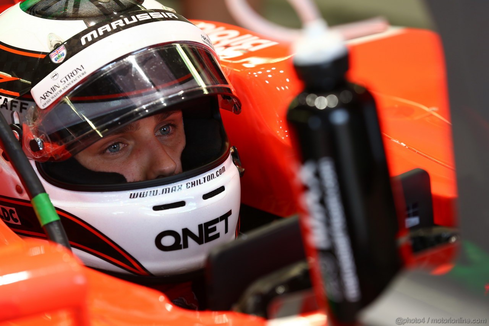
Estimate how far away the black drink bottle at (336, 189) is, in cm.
147.5
